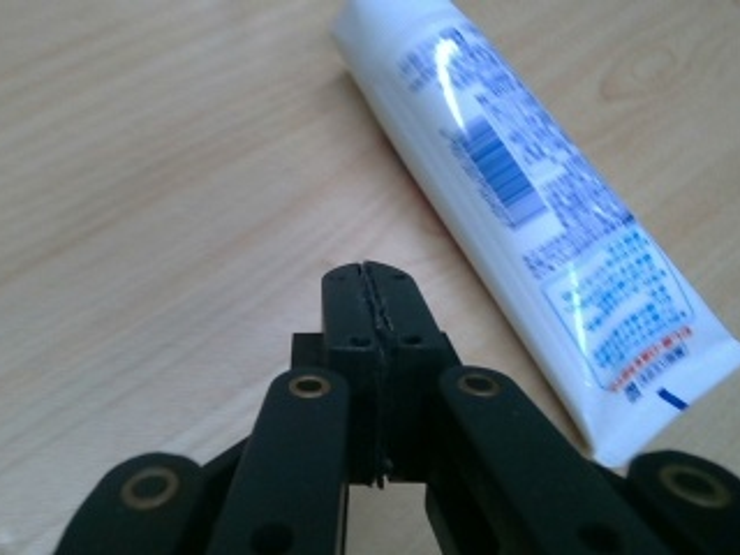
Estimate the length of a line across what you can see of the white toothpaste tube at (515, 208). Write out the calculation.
Real size ≈ 4.3 cm
Endpoints: (466, 250), (581, 154)
Size in the image = √((581 - 466)² + (250 - 154)²) = 150 px
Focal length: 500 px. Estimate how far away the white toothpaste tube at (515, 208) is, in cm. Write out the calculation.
Distance from the camera = focal length × real size / size in the image = 500 × 4.3 / 150 = 14.3 cm
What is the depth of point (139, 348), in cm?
14.0
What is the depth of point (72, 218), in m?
0.155
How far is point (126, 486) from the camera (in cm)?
5.6
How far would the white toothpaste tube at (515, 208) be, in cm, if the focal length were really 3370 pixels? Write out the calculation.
Distance from the camera = focal length × real size / size in the image = 3370 × 4.3 / 150 = 96.6 cm
